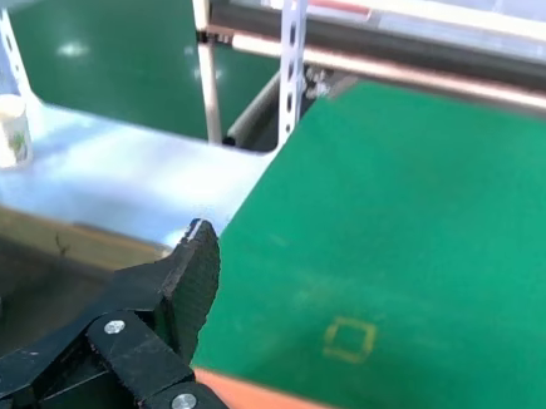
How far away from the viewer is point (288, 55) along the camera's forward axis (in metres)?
0.690

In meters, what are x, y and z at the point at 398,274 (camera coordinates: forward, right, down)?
(0.489, 0.115, 0.064)

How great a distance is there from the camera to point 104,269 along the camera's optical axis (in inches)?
23.16

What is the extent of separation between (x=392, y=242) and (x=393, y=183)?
0.302ft

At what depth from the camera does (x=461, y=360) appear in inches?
16.45

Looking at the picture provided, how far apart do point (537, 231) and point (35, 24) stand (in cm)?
293.6

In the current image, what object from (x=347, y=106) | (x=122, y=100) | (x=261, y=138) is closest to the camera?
(x=347, y=106)

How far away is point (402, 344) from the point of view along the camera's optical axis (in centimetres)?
43.1

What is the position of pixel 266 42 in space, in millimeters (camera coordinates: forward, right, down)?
(989, -7, -289)

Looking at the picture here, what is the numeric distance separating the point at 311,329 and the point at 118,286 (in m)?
0.334

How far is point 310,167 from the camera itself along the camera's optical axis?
0.611m

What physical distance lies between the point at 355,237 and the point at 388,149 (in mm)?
157

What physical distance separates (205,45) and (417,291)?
729mm

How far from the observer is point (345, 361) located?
0.422 meters

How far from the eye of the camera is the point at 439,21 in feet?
3.033

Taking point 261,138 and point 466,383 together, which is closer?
point 466,383

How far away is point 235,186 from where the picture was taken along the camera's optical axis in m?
0.758

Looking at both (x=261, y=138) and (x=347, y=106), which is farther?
(x=261, y=138)

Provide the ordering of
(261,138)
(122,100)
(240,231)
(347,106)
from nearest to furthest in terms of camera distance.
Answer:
(240,231)
(347,106)
(261,138)
(122,100)

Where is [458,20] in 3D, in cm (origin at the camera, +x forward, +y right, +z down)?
(83.0, 29.4, -29.2)

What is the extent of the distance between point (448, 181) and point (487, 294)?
16.1 cm

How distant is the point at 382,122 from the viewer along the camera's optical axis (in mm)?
678
